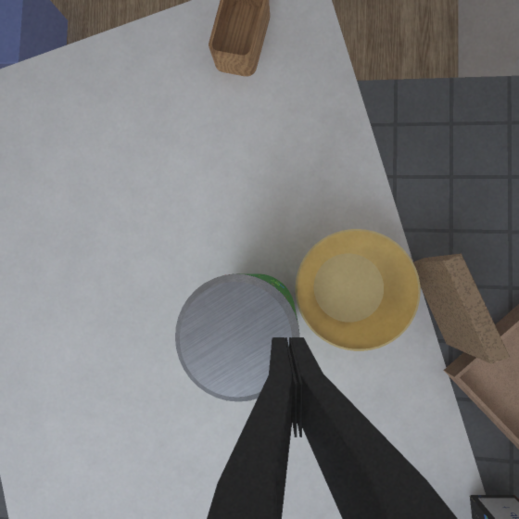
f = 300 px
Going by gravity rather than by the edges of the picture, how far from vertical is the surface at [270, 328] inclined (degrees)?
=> ~90 degrees
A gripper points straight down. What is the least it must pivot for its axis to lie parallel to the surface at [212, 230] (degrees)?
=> ~90 degrees
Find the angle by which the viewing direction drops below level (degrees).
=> ~84 degrees
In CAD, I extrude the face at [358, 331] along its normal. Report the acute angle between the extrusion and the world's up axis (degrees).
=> ~58 degrees
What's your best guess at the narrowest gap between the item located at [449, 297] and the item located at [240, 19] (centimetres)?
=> ~22.9cm
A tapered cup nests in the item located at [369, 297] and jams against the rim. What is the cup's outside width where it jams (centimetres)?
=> ~9.1cm
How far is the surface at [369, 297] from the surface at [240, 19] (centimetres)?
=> ~28.8cm
